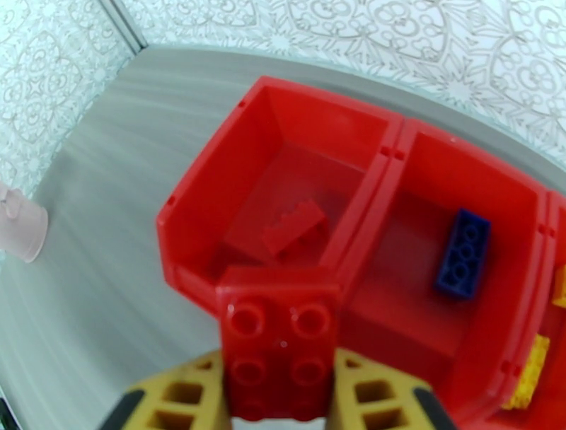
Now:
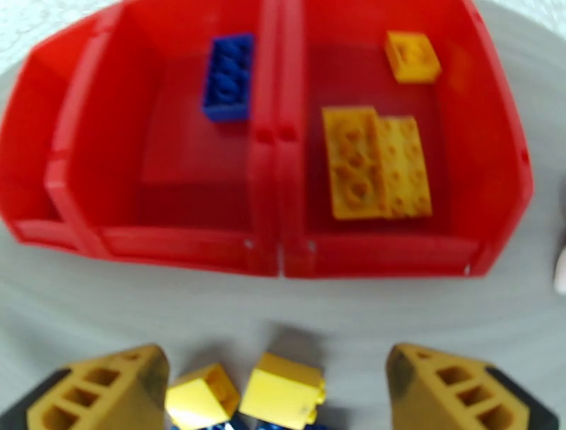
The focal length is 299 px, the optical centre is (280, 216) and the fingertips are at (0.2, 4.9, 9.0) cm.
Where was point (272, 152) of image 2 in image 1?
[505, 379]
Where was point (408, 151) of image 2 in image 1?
[536, 365]
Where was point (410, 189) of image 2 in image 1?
[524, 391]
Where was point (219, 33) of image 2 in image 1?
[468, 207]
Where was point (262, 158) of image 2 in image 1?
[500, 382]
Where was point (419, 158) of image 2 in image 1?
[539, 371]
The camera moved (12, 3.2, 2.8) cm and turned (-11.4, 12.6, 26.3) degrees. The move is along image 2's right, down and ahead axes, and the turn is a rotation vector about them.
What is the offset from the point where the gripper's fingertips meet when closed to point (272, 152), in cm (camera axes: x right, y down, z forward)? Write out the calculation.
Match in image 1: (505, 379)
Lens distortion: too large to triangulate
Depth ≈ 10.9 cm
Right of the camera = (x − centre x) × depth ÷ focal length = (272 − 280) × 10.9 ÷ 299 = -0.3 cm
Down from the camera = (y − centre y) × depth ÷ focal length = (152 − 216) × 10.9 ÷ 299 = -2.3 cm
Offset = (right, down, depth) − fingertips = (-0.3, -2.3, 10.9) − (0.2, 4.9, 9.0) = (-0.5, -7.2, 1.9) cm
Between the fingers? no
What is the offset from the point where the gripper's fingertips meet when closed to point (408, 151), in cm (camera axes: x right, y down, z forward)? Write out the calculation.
Match in image 1: (536, 365)
Lens distortion: too large to triangulate
Depth ≈ 16.7 cm
Right of the camera ≈ 7.9 cm
Down from the camera ≈ -4.0 cm
Offset = (right, down, depth) − fingertips = (7.9, -4.0, 16.7) − (0.2, 4.9, 9.0) = (7.7, -8.9, 7.7) cm
Between the fingers? no
